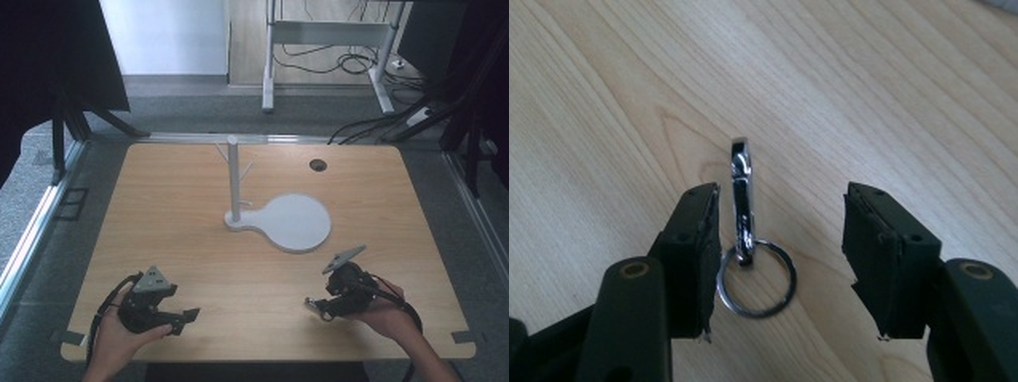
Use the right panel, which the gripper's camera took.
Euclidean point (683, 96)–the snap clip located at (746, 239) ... 6.7 centimetres.
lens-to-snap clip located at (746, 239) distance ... 13.3 centimetres.
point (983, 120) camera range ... 14.0 centimetres.
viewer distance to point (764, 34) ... 14.9 centimetres.
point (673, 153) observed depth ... 14.3 centimetres.
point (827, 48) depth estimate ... 14.7 centimetres.
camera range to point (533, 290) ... 13.7 centimetres.
